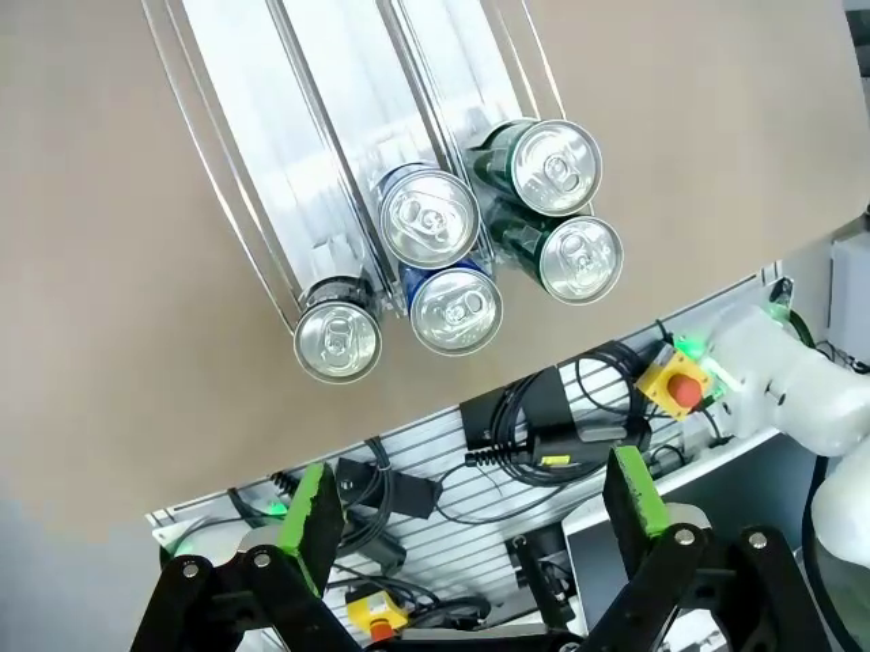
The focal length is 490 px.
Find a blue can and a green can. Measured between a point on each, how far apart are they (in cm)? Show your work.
Blue can: at (454, 302), depth ≈ 26.4 cm
Green can: at (575, 257), depth ≈ 26.3 cm
Gap across the image ≈ 7.2 cm
Depth gap = 26.4 − 26.3 = 0.1 cm
Straight-line distance = √(gap across the image² + depth gap²) = √(7.2² + 0.1²) = 7.2 cm
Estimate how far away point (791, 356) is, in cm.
50.7
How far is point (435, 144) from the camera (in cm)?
35.7
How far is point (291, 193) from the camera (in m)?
0.357
